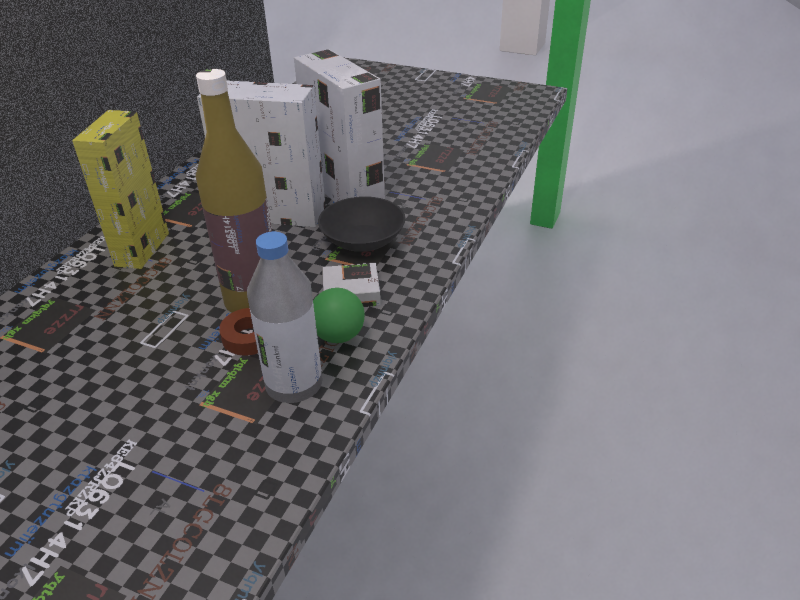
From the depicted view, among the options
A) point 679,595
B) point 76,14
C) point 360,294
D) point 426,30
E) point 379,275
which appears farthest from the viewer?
point 426,30

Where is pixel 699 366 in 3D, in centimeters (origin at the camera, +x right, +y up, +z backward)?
(75.3, -16.7, -178.2)

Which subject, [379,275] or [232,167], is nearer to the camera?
[232,167]

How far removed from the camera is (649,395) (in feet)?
5.60

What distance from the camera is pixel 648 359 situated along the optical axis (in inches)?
71.05

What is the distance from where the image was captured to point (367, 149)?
3.394 feet

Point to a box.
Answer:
[355,281]

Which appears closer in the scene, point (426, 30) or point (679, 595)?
point (679, 595)

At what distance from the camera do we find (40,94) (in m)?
1.13

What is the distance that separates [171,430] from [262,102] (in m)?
0.45

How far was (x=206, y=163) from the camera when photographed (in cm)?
78.7

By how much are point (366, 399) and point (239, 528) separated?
198mm

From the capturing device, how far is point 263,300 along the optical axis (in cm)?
70.2

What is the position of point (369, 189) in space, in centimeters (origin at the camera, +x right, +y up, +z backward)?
(-4.6, 16.8, -107.6)

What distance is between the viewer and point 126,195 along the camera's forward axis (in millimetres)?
933

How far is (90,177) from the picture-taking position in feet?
2.97

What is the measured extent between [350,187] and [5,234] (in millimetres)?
567

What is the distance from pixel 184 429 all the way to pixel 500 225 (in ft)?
5.53
